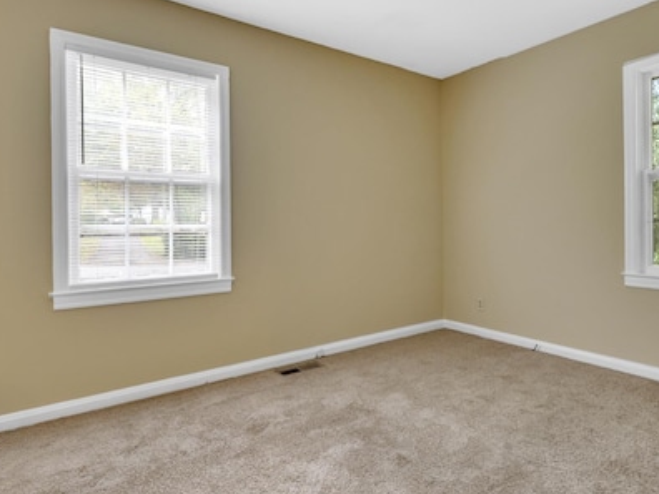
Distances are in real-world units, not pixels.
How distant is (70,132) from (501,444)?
2.92 meters

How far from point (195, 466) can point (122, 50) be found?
7.92 ft

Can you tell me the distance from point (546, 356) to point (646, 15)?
260 centimetres

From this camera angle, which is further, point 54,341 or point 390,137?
point 390,137

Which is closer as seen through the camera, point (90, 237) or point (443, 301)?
point (90, 237)

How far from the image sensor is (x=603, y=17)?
3017 mm

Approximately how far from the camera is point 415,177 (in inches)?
171

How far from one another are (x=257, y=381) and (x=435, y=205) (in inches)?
95.0

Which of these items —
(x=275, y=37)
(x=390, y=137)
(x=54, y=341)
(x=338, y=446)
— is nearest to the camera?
(x=338, y=446)

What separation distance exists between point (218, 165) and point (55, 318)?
134 centimetres

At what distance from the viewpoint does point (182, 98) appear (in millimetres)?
3140

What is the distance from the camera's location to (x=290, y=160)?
360 cm

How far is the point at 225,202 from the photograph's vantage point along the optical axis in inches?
130

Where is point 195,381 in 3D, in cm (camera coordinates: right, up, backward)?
(-88, -90, -323)

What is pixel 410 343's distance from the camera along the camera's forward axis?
13.4 ft

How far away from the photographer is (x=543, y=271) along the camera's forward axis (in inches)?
143

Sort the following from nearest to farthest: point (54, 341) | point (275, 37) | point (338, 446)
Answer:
point (338, 446) → point (54, 341) → point (275, 37)

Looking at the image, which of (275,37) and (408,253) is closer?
(275,37)

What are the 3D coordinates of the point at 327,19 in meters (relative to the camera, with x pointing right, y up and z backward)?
(0.00, 1.66, -3.22)

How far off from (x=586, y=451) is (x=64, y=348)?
2.87 metres

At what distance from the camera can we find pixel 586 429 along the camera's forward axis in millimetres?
2328

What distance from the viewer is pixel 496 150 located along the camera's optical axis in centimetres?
394

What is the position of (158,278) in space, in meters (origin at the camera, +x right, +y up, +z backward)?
(-1.08, -0.19, -3.08)
